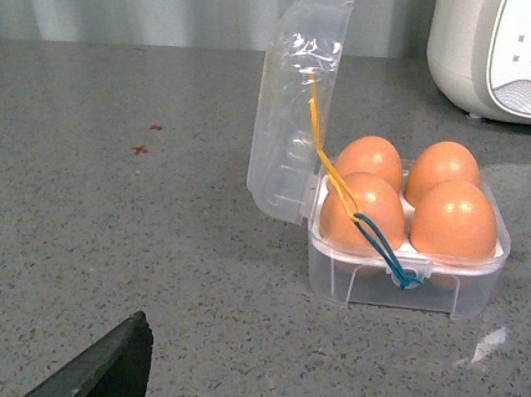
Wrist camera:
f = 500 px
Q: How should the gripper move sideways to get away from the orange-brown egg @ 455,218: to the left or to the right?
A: left
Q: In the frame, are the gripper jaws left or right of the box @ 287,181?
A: right
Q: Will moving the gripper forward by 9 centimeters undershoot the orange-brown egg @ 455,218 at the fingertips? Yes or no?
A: Yes.
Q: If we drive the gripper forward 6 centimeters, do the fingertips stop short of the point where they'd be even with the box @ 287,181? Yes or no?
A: Yes.
